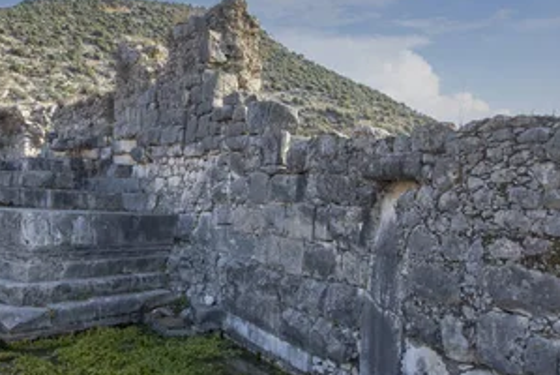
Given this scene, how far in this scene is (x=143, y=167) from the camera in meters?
9.30

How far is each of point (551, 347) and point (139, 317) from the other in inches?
193

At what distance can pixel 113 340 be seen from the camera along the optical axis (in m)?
6.56

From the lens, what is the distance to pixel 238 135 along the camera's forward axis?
753cm

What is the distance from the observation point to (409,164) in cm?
518

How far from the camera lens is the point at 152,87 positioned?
30.2 feet

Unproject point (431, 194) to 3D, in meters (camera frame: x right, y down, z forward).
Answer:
(1.18, 0.05, 5.01)

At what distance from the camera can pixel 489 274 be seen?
177 inches

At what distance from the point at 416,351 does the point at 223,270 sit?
10.0 feet

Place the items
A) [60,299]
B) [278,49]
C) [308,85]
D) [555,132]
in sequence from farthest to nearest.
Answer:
[278,49] > [308,85] > [60,299] > [555,132]

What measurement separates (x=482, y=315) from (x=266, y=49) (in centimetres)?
4184

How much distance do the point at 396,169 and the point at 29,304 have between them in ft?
14.2

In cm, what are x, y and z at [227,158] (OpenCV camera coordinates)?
(-68, -37, 765)

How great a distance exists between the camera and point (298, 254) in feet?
21.2

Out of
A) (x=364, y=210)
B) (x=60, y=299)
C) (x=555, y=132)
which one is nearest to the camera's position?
(x=555, y=132)

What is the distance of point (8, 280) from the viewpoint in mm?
6932

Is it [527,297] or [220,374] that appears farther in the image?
[220,374]

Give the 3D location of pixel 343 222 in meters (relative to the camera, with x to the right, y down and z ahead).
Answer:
(0.59, 0.33, 5.92)

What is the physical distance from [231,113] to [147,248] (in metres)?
2.24

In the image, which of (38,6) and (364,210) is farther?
(38,6)

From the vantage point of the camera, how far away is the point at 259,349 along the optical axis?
6758 mm

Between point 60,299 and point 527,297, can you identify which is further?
point 60,299

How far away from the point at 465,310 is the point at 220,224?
373 centimetres
